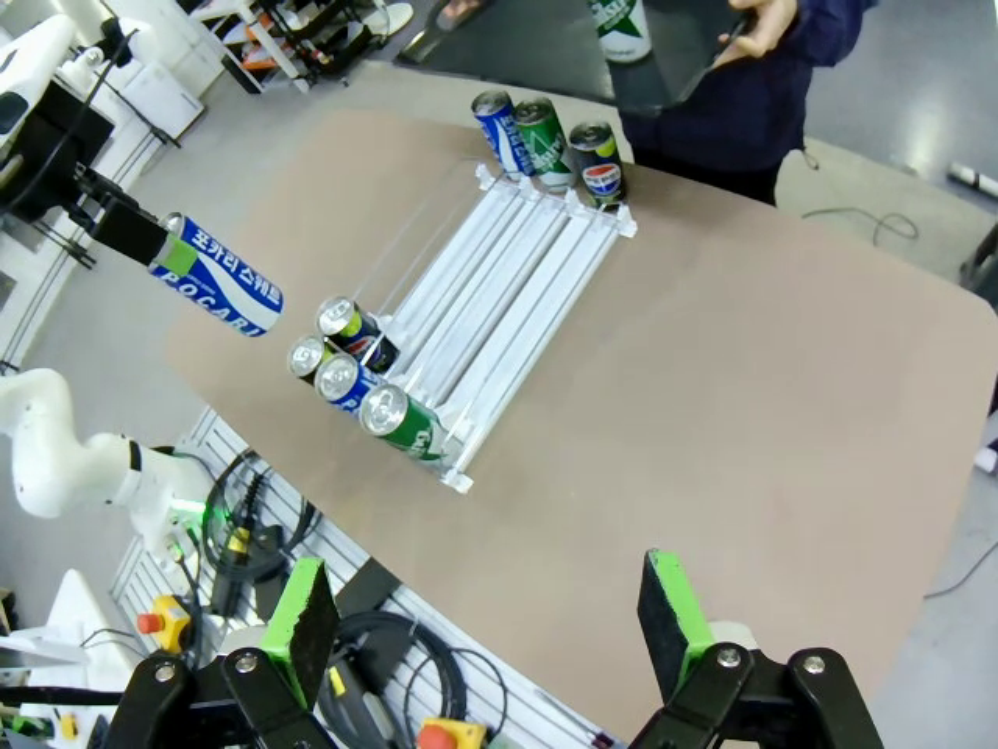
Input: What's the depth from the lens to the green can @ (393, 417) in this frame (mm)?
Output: 511 mm
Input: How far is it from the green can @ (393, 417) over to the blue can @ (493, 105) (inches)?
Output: 15.8 in
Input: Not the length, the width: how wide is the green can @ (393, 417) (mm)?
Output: 45 mm
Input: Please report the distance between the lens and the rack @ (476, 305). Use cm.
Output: 69.6 cm
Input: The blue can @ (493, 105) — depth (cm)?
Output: 63.4 cm
